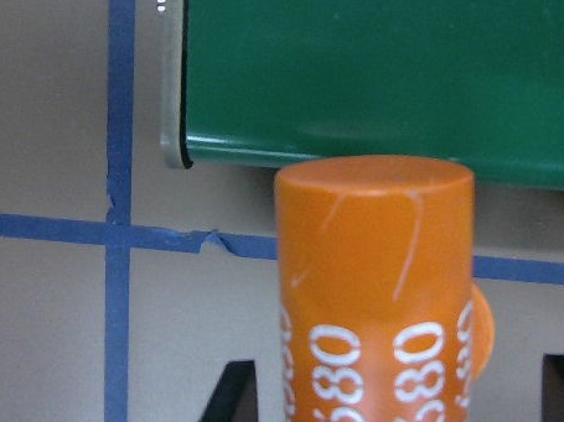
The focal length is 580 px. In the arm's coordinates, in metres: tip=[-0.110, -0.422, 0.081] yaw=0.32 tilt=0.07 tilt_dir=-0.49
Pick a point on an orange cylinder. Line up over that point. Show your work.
Orange cylinder: at (386, 324)
Where the gripper would land: (397, 380)
Offset right in the image ≈ -0.006 m
Offset up in the image ≈ 0.033 m
Image right, in the arm's axes = (cos(yaw), sin(yaw)) = (cos(0.32), sin(0.32)) = (0.949, 0.315)
Image up, in the arm's axes = (-sin(yaw), cos(yaw)) = (-0.315, 0.949)
Move = offset right * image right + offset up * image up = -0.006 * (0.949, 0.315) + 0.033 * (-0.315, 0.949) = (-0.016, 0.029) m
Target = tip + move = (-0.110, -0.422) + (-0.016, 0.029) = (-0.126, -0.393) m
Length of the move = sqrt((-0.016)^2 + 0.029^2) = 0.033 m
Lined up already (within 0.02 m)? 0.033 >= 0.02, so no
